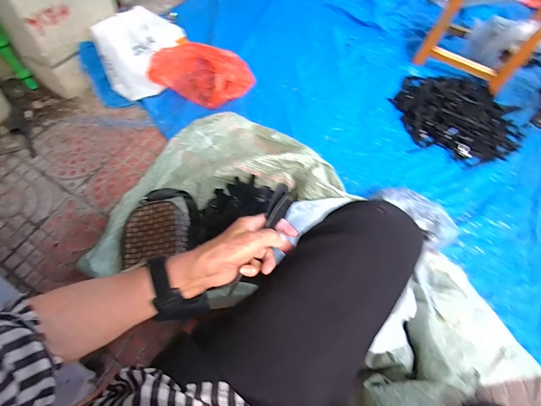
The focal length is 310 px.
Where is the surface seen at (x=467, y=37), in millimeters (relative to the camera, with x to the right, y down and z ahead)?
(727, -616, 1217)

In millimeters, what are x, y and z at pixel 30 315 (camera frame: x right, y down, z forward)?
(-240, 112, 295)

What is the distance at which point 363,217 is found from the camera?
1.272 feet

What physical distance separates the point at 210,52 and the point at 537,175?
1.101 metres

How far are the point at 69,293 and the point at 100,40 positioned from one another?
34.49 inches

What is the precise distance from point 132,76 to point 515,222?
4.130 ft

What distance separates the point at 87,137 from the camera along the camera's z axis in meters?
0.961

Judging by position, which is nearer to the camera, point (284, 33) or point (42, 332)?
point (42, 332)

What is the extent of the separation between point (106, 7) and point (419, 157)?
42.82 inches

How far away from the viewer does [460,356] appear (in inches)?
24.47

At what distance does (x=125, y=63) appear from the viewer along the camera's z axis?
974mm

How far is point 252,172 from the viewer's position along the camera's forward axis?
2.759ft

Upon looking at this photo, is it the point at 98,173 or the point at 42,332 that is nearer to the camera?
the point at 42,332

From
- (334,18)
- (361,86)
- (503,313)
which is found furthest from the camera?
(334,18)

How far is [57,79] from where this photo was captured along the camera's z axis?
94.7cm

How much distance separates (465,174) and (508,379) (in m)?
0.581

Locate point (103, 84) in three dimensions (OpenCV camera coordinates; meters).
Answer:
(-0.567, -0.403, 1.019)

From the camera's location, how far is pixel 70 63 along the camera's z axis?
908 mm

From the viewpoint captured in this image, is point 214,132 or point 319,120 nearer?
point 214,132

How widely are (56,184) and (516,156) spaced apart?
142.9 cm

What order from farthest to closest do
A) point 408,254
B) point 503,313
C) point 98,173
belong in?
point 98,173 → point 503,313 → point 408,254

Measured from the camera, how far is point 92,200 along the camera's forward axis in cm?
85.1

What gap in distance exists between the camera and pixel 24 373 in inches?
10.09
